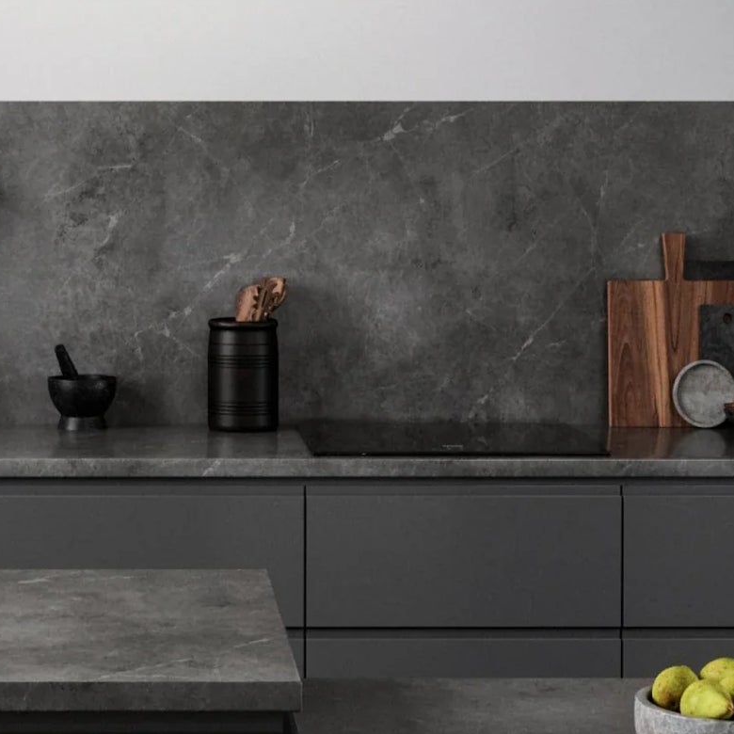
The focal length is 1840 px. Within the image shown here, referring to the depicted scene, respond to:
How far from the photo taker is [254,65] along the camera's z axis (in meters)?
4.47

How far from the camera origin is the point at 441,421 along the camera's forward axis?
4.58m

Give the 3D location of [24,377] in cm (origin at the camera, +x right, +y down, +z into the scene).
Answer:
(-84, 3, 447)

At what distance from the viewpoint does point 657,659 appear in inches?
159

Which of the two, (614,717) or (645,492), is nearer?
(614,717)

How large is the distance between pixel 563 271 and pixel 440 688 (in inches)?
85.4

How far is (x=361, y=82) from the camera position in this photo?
4.51m

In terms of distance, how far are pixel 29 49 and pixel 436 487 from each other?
1478mm

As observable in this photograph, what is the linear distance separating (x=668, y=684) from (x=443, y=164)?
2.42 meters

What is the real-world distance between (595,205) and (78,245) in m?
1.27

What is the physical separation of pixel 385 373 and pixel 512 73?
2.62ft

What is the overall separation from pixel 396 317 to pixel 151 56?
2.89ft

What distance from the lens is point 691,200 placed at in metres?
4.63

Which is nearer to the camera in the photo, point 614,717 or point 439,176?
point 614,717

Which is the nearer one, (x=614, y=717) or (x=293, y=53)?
(x=614, y=717)

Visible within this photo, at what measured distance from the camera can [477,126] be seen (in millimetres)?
4548

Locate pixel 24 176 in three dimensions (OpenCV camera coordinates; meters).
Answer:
(-0.83, -0.46, 4.43)

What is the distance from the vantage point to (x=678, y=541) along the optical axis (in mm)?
3998

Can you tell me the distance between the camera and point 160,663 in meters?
2.14

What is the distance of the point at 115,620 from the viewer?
235 cm

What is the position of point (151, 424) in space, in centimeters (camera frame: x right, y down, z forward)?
(-53, 14, 450)
